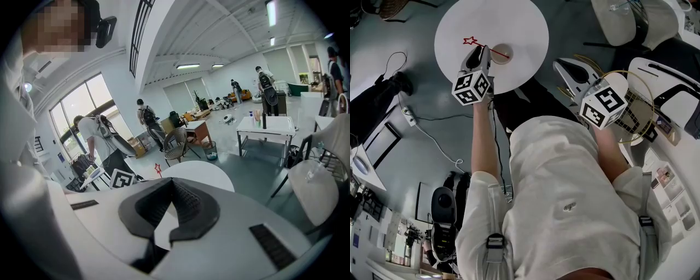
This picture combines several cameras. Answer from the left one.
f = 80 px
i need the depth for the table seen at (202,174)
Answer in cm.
approximately 43.8 cm
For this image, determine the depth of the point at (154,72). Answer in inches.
approximately 107.1 in
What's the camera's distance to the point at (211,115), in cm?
approximately 445.1 cm
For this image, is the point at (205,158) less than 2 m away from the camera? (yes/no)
yes
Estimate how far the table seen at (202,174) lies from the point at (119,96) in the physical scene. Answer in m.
approximately 4.421 m
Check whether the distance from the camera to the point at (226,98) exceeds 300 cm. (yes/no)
yes
